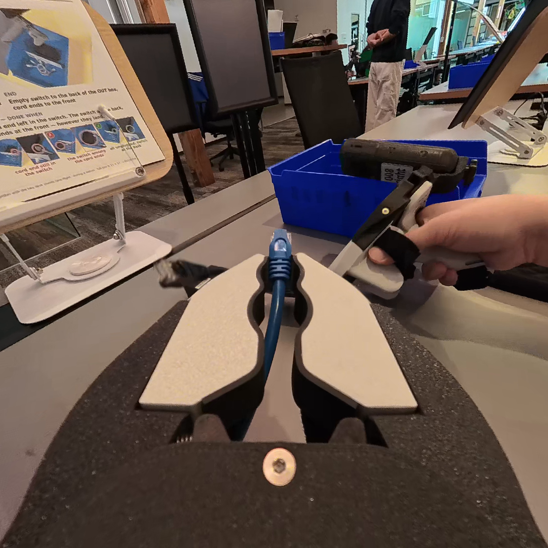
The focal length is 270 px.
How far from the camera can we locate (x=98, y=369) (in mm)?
292

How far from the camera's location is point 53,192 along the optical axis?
33.6 centimetres

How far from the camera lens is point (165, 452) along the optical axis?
0.052 m

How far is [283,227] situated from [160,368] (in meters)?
0.447

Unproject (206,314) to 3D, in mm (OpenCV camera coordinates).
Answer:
(-22, 13, 90)

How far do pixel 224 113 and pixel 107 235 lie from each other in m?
2.043

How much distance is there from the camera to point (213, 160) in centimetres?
411.1

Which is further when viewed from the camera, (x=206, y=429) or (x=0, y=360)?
(x=0, y=360)

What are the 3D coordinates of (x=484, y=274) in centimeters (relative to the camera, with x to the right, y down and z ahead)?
(18.5, 0.0, 23.5)

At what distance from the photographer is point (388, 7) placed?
7.561 ft

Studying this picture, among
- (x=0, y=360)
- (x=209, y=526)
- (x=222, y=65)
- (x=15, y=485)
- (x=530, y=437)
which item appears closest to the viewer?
(x=209, y=526)

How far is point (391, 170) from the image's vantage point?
0.282m

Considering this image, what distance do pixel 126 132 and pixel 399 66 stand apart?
2993 mm

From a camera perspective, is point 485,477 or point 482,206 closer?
point 485,477

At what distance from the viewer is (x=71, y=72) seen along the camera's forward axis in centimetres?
35.5

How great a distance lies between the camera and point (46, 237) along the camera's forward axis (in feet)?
8.629

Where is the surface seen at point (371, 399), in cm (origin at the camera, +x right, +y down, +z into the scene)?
(2.3, 3.0, 6.5)

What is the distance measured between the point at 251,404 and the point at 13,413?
1.045ft

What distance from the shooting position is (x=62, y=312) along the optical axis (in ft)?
1.262

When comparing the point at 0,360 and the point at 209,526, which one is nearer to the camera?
the point at 209,526

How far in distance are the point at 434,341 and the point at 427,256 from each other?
0.083 m

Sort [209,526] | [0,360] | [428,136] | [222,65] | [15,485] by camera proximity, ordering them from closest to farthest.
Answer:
1. [209,526]
2. [15,485]
3. [0,360]
4. [222,65]
5. [428,136]

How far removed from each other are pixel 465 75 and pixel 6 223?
82.31 inches
